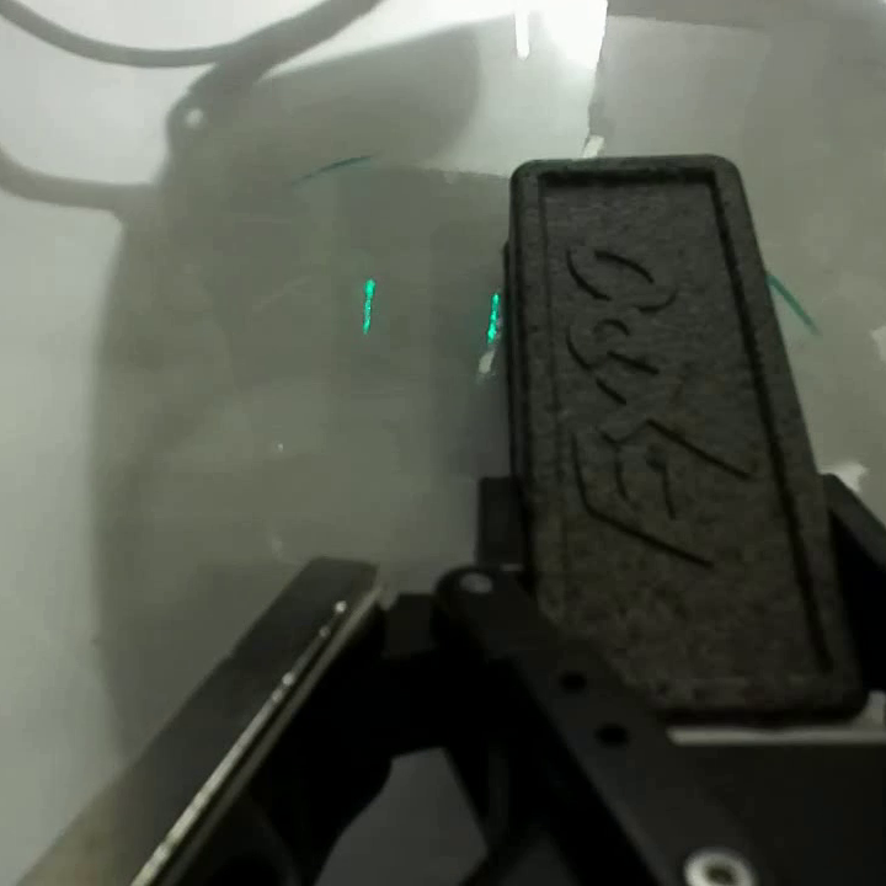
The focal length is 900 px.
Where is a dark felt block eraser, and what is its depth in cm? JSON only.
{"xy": [663, 463], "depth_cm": 14.9}
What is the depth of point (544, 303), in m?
0.166
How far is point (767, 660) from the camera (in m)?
0.132
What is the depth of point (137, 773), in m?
0.087
